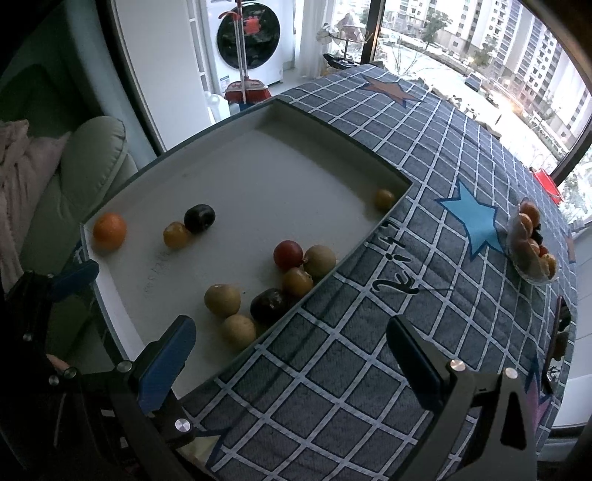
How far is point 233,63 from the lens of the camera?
3.082 feet

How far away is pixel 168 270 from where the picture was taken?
0.181 m

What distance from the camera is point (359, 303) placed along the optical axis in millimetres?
176

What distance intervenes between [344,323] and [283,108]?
0.259 m

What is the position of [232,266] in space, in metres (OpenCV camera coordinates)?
(-0.048, 0.011, 0.185)

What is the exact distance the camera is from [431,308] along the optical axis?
17.5cm

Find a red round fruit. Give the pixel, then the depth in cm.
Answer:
[288,254], 17.1 cm

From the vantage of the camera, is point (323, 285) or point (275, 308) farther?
point (323, 285)

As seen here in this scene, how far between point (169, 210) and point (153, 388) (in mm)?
188

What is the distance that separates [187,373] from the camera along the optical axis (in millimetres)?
146

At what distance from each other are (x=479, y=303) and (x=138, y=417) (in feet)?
0.917

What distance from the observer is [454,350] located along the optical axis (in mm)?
157

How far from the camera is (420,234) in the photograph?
8.14 inches

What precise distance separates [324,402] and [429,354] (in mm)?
107

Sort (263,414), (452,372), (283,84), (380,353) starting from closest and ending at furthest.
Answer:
(452,372)
(263,414)
(380,353)
(283,84)

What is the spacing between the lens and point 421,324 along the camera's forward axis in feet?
0.555

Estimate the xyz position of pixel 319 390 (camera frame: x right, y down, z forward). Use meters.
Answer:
(0.021, 0.103, 0.148)

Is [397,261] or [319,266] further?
[397,261]
